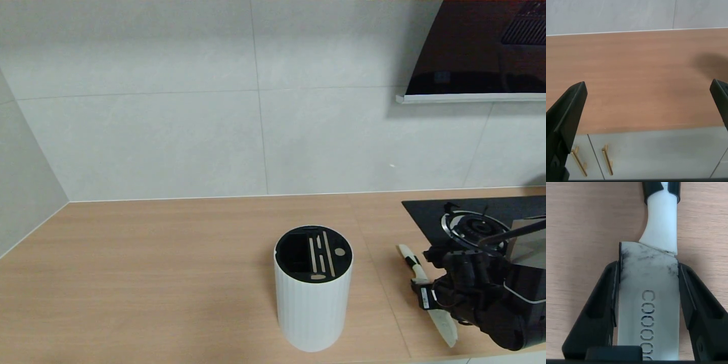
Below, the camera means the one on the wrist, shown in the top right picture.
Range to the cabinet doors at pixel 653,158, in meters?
~0.511 m
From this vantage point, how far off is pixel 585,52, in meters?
~0.686 m
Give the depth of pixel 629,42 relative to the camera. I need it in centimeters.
~75.4 cm
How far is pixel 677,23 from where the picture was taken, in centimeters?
~84.6 cm
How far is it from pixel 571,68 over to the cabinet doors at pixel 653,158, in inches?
~16.2 in
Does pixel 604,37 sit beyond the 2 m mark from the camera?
no
